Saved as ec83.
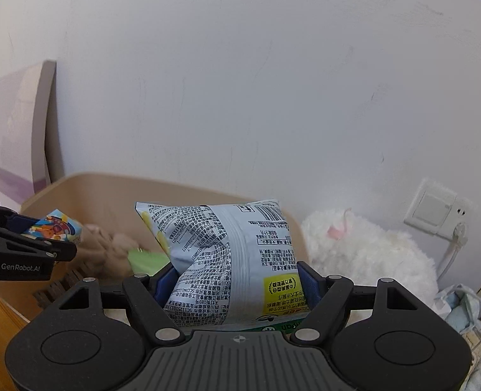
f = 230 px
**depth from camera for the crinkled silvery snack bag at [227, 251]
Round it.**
11 centimetres

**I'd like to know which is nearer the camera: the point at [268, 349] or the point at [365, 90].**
the point at [268, 349]

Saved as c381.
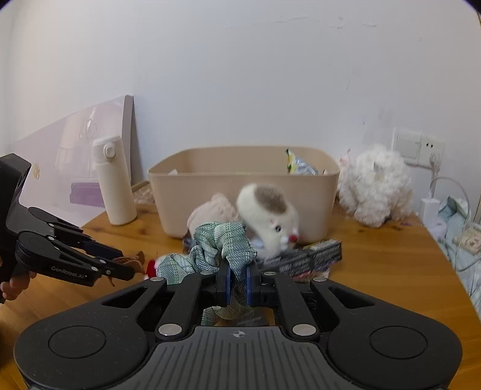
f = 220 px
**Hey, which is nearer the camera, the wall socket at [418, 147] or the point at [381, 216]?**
the point at [381, 216]

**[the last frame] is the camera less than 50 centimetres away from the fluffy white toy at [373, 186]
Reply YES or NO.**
YES

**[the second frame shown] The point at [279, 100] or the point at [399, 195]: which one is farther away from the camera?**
the point at [279, 100]

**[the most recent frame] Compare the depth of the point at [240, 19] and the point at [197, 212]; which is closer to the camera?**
the point at [197, 212]

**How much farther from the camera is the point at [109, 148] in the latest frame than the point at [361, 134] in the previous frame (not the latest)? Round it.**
5 centimetres

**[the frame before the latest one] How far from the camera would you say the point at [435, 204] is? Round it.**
31 centimetres

